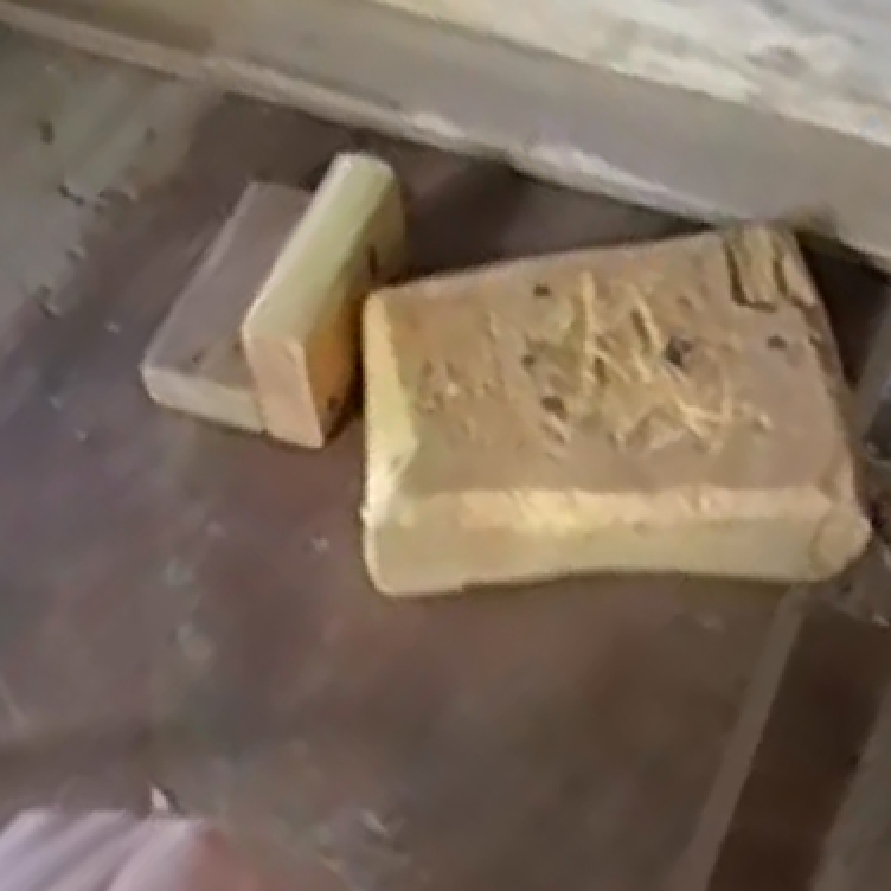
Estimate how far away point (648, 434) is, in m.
0.472
